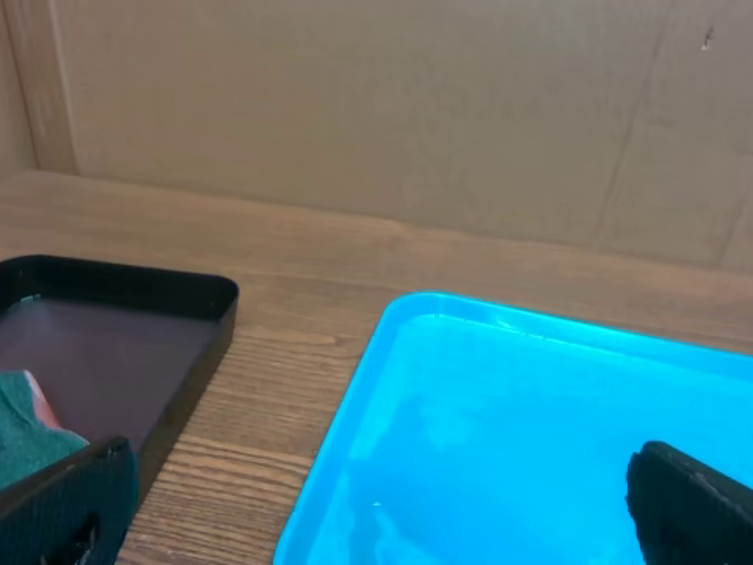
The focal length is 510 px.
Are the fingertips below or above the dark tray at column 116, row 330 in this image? Below
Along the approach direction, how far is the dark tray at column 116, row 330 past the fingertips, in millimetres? 255
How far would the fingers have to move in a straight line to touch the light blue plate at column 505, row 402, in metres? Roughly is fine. 0.28
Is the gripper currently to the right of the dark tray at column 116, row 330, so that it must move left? Yes
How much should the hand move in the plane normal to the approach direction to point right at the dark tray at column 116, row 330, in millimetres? 201 left, 126 down
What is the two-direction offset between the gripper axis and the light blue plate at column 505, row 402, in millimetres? 85 right, 159 down
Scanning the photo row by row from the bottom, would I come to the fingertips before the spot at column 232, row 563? No
